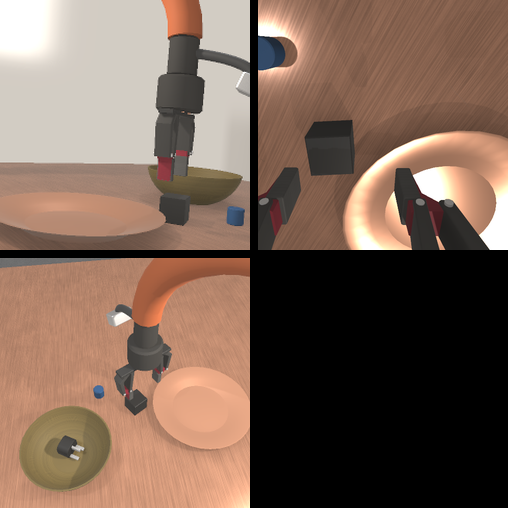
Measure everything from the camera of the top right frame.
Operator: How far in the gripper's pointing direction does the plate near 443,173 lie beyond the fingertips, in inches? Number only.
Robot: 2.4
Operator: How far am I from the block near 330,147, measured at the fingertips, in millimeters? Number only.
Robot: 33
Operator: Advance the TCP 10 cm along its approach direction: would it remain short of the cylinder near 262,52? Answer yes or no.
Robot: no
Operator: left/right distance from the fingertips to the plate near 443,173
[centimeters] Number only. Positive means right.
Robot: +9.4
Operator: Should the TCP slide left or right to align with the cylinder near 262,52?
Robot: left
